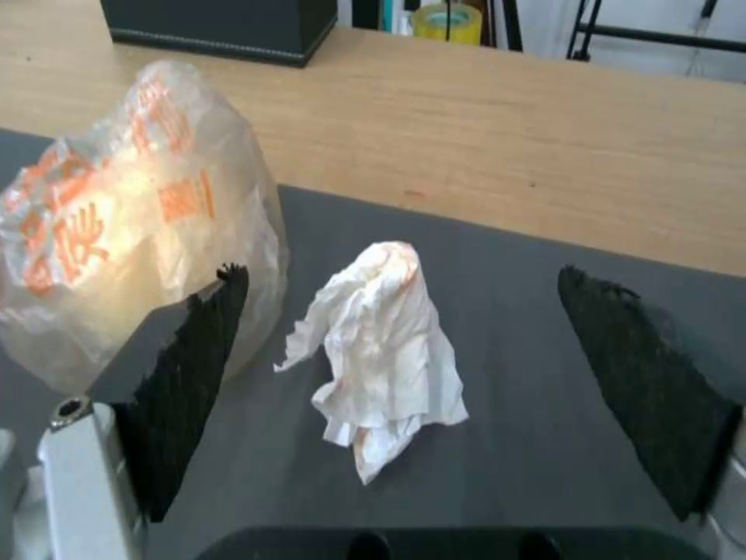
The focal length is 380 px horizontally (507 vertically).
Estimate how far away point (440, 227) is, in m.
0.201
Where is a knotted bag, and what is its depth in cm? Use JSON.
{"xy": [132, 226], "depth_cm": 11.5}
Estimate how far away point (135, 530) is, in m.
0.066
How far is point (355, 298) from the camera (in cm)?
12.2
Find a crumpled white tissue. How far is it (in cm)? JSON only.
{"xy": [384, 351], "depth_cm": 12.4}
